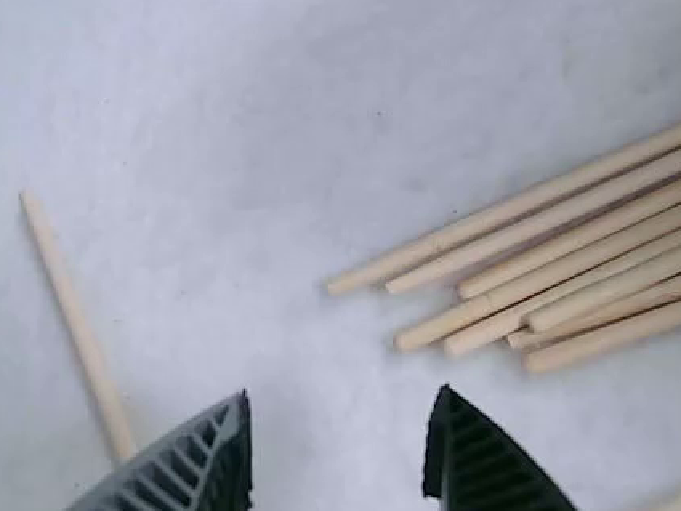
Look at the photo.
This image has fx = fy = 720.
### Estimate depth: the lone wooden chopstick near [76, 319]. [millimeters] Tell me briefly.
Looks like 207 mm.

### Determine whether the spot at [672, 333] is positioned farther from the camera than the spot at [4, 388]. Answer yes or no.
no

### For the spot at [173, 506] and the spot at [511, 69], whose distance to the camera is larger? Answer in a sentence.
The spot at [511, 69] is further away.

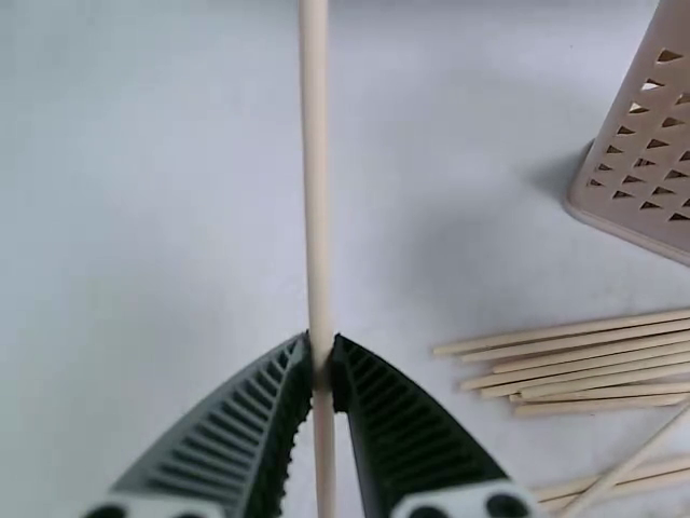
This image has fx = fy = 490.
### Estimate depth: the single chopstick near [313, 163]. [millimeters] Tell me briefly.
Looks like 114 mm.

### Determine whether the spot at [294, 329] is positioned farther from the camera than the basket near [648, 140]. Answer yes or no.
yes

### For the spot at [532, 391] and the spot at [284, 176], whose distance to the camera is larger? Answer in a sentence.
The spot at [284, 176] is further away.

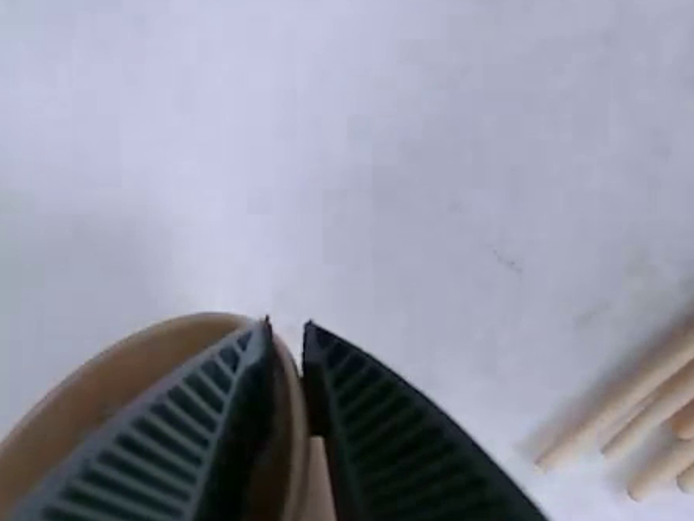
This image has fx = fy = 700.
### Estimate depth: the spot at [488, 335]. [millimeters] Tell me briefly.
Looks like 184 mm.

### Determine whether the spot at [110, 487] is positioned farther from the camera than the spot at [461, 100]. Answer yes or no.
no

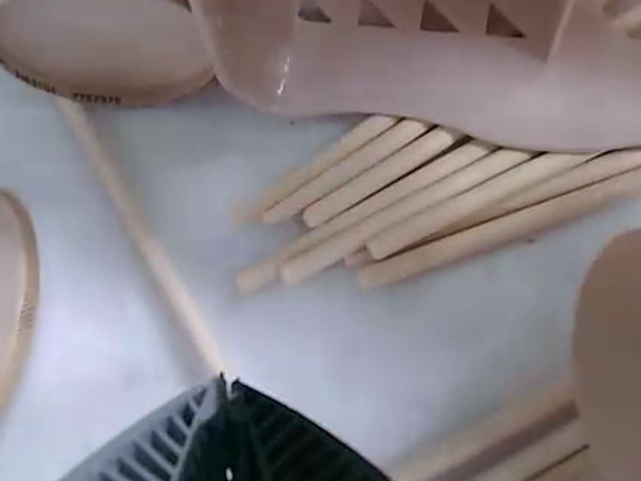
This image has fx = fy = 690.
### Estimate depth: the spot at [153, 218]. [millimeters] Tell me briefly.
Looks like 171 mm.

